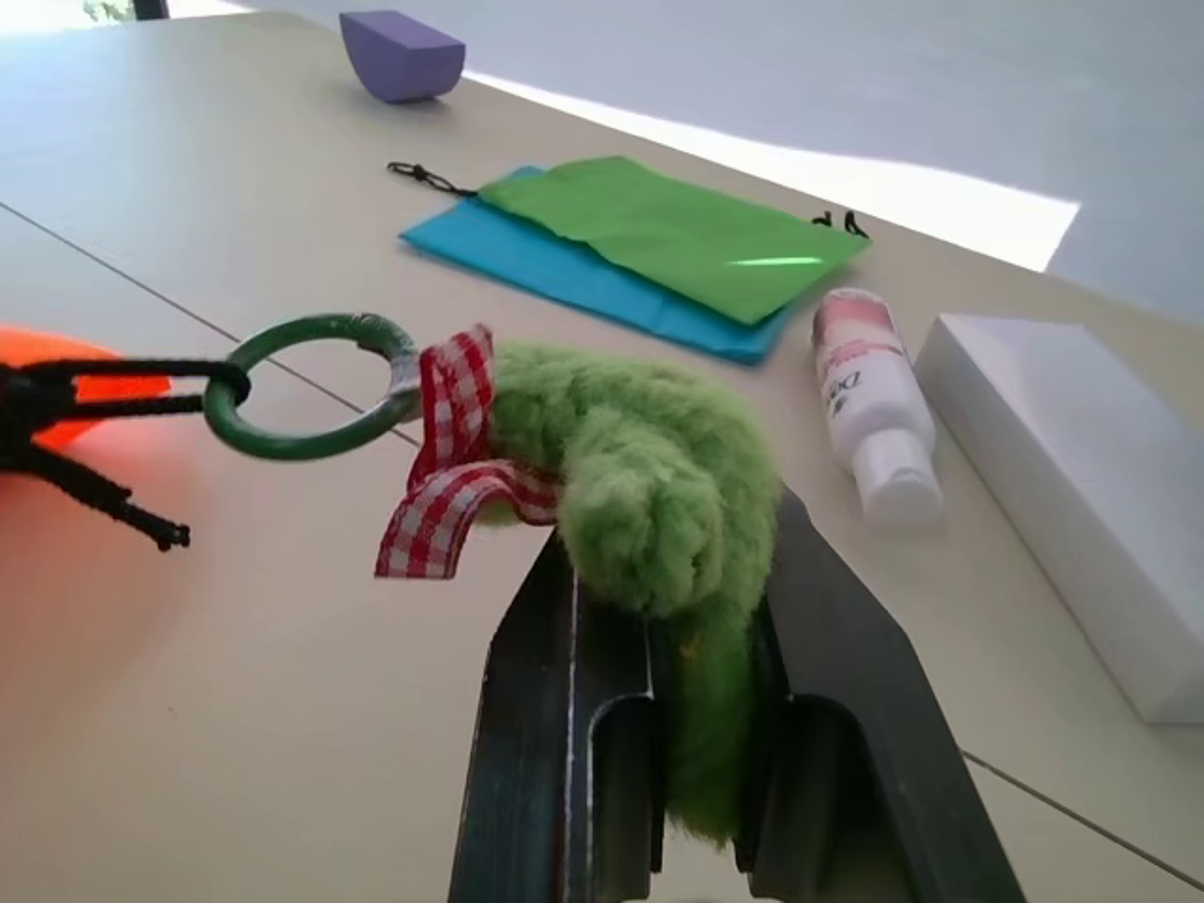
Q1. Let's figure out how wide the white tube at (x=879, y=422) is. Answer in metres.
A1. 0.038

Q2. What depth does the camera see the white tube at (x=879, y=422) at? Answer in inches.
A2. 11.3

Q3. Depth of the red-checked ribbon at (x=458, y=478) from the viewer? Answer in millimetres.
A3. 81

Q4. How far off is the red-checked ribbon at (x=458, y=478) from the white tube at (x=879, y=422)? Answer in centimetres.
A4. 24.2

